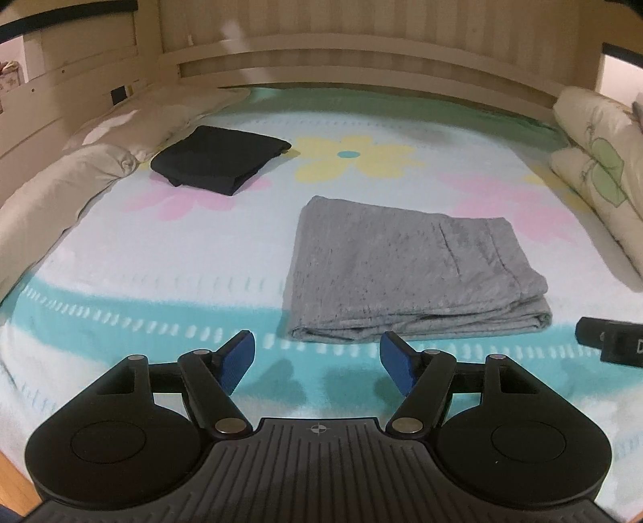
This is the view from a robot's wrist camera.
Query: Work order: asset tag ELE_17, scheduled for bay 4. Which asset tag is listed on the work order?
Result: The asset tag listed is ELE_17.
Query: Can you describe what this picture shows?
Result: A black two-fingered gripper with blue tips faces a bed with a flowered sheet, on which a folded grey cloth item and a folded black one are lying.
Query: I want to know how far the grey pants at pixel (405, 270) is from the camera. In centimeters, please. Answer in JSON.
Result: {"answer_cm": 29.9}
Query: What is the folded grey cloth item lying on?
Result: It is lying on the flowered sheet on the bed.
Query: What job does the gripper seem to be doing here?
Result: Folding or handling laundry
